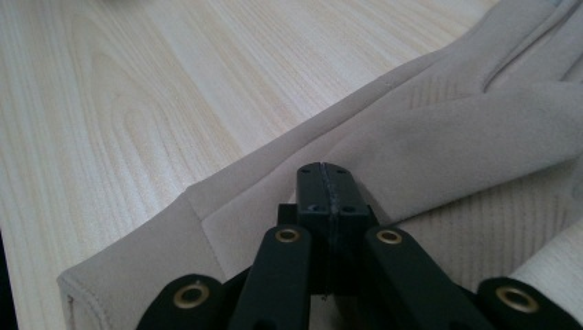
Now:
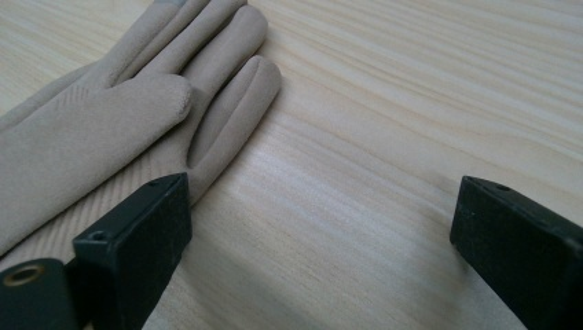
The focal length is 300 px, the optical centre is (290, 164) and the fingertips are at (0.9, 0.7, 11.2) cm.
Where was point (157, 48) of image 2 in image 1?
[522, 50]
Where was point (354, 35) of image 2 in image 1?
out of view
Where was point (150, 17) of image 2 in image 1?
[525, 15]
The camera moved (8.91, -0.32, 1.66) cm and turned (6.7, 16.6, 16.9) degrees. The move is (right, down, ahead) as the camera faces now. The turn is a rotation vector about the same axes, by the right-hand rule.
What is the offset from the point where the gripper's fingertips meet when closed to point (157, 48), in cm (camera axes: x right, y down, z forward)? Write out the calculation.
Same point in image 1: (522, 50)
Lens distortion: small
With the camera's turn undone = (522, 50) rotated by (-6.7, -16.6, -16.9) degrees = (372, 61)
Shift in x = 372 - 157 = 215 px
Pixels from centre = 372 - 290 = 82 px
Depth = (focal length * move right - pixels from centre * move ahead) / shift = (300 * 8.91 - 82 * 1.66) / 215 = (2673 - 136.12) / 215 = 2536.88 / 215 = 11.8 cm
Right of the camera = (x - centre x) * depth / focal length = (157 - 290) * 11.8 / 300 = -5.2 cm
Down from the camera = (y - centre y) * depth / focal length = (48 - 164) * 11.8 / 300 = -4.6 cm
Offset = (right, down, depth) - fingertips = (-5.2, -4.6, 11.8) - (0.9, 0.7, 11.2) = (-6.1, -5.3, 0.6) cm
Between the fingers? no
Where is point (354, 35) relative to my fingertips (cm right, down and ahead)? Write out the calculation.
Same point in image 1: out of view, so can't triangulate
Depth by eye ~ 14.9 cm
Right of the camera = (x - centre x) * depth / focal length = (354 - 290) * 14.9 / 300 = 3.2 cm
Down from the camera = (y - centre y) * depth / focal length = (35 - 164) * 14.9 / 300 = -6.4 cm
Offset = (right, down, depth) - fingertips = (3.2, -6.4, 14.9) - (0.9, 0.7, 11.2) = (2.3, -7.1, 3.7) cm
Between the fingers? no
